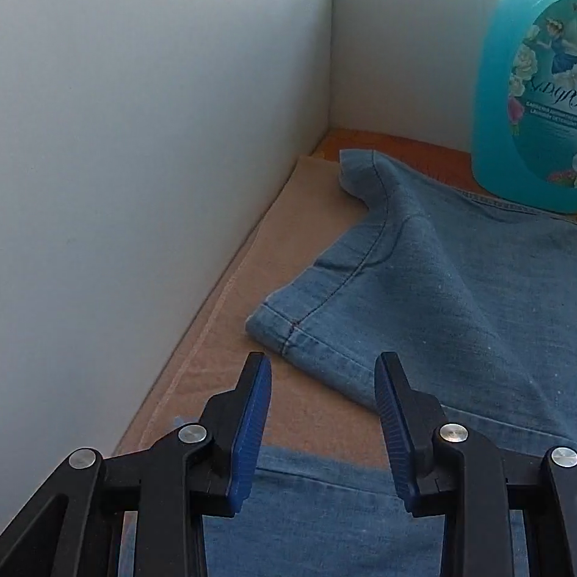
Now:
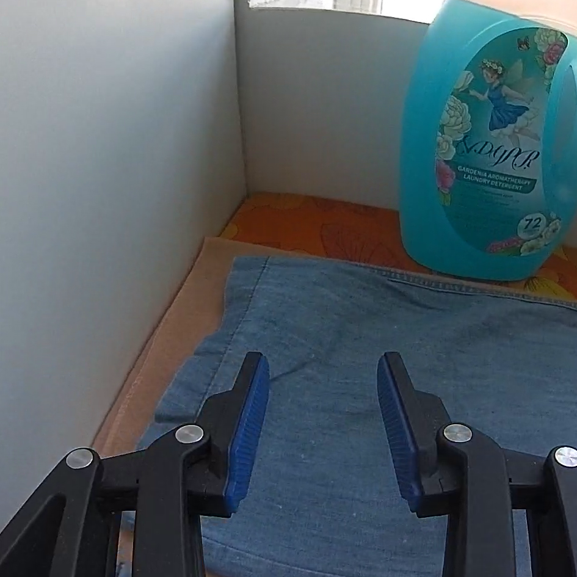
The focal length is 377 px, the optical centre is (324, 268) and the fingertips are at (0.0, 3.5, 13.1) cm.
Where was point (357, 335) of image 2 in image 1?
[444, 234]
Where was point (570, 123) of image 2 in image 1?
out of view
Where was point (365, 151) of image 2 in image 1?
[440, 94]
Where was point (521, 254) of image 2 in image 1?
[574, 187]
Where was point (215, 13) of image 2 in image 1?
out of view
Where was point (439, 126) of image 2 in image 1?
[511, 67]
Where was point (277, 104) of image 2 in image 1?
[364, 49]
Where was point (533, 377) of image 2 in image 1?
out of view
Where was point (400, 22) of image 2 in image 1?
out of view
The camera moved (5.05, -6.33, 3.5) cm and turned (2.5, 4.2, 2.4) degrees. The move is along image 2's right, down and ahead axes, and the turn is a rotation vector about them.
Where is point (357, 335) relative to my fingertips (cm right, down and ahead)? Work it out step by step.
Same point in image 1: (444, 234)
Lens distortion: small
Corrected for the turn = (444, 234) rotated by (-2.5, -4.2, -2.4) degrees = (413, 247)
Disparity in y = 247 - 335 = -88 px
Pixels from centre = 247 - 268 = -21 px
Depth = (focal length · move down - pixels from centre · move ahead) / disparity = (377 · (-6.33) - (-21) · 3.5) / (-88) = (-2386.41 - (-73.5)) / (-88) = -2312.91 / (-88) = 26.3 cm
Right of the camera = (x - centre x) · depth / focal length = (357 - 324) · 26.3 / 377 = 2.3 cm
Down from the camera = (y - centre y) · depth / focal length = (335 - 268) · 26.3 / 377 = 4.7 cm
Offset = (right, down, depth) - fingertips = (2.3, 4.7, 26.3) - (0.0, 3.5, 13.1) = (2.3, 1.2, 13.2) cm
Would the fingertips close on that exact spot? no
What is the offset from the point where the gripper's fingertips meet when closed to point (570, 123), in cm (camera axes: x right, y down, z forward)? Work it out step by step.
Same point in image 1: out of view, so can't triangulate
Depth by eye ≈ 19.4 cm
Right of the camera ≈ 16.1 cm
Down from the camera ≈ -9.5 cm
Offset = (right, down, depth) - fingertips = (16.1, -9.5, 19.4) - (0.0, 3.5, 13.1) = (16.1, -13.0, 6.3) cm
Would the fingertips close on that exact spot? no
